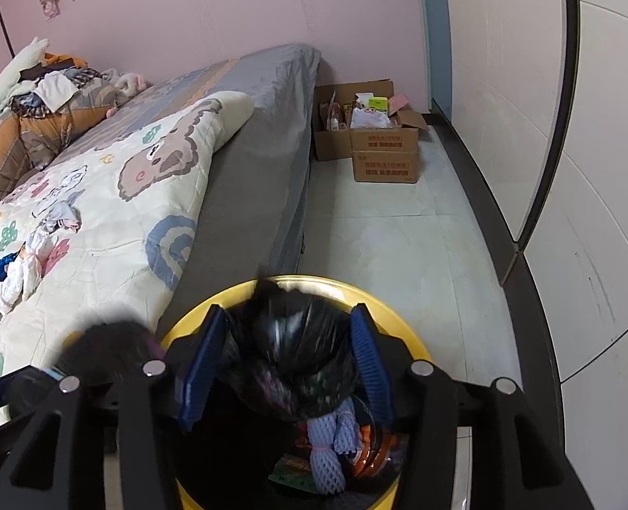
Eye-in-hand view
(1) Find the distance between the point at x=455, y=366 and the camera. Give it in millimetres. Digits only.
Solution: 708
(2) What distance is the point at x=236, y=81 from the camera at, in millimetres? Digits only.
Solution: 918
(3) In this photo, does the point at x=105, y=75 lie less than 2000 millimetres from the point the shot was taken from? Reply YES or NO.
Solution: YES
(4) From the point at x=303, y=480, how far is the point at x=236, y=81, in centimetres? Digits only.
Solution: 114.2
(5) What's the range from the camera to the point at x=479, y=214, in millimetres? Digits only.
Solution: 978
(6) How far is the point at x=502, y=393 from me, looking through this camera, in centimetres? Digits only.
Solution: 6.5
